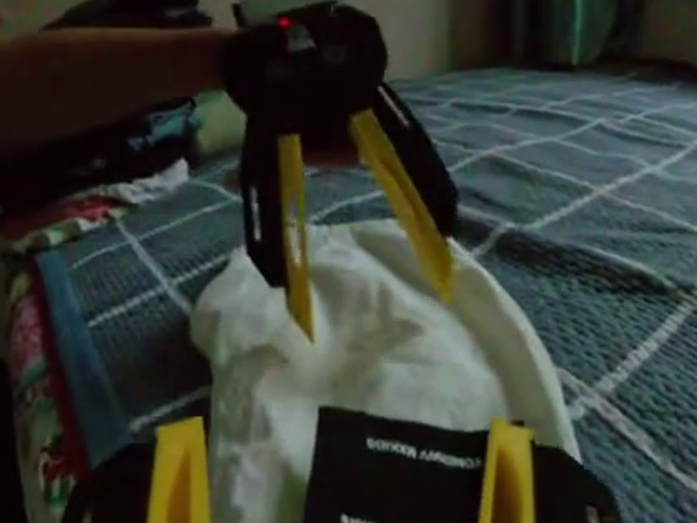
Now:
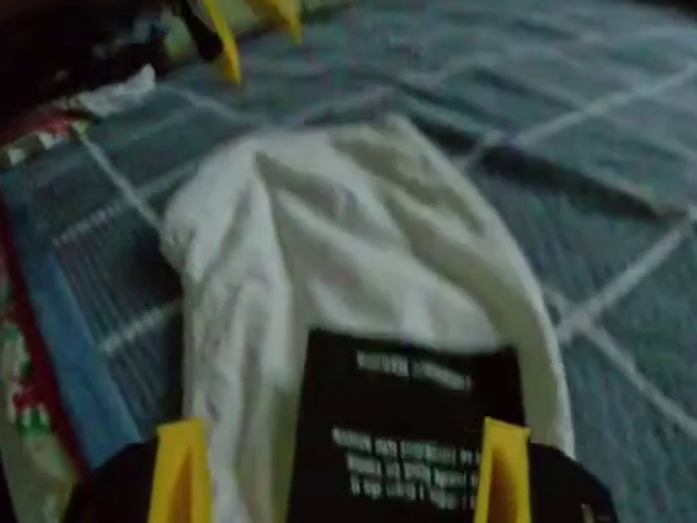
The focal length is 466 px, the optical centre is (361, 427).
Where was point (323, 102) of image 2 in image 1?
[344, 198]
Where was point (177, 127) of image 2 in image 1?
[208, 218]
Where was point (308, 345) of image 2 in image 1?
[318, 424]
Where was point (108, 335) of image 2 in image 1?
[138, 416]
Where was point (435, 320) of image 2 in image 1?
[446, 403]
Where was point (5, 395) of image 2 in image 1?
[36, 465]
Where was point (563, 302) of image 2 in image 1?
[575, 382]
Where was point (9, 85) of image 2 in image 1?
[51, 170]
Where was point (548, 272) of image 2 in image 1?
[561, 353]
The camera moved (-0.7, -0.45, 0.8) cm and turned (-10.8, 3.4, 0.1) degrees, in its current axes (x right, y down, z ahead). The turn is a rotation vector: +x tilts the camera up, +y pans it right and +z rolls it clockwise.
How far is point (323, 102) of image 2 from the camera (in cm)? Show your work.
Match in image 1: (344, 198)
Lens distortion: too large to triangulate
Depth: about 57.0 cm
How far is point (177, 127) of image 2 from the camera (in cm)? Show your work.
Match in image 1: (208, 218)
Lens distortion: too large to triangulate
Depth: about 58.4 cm
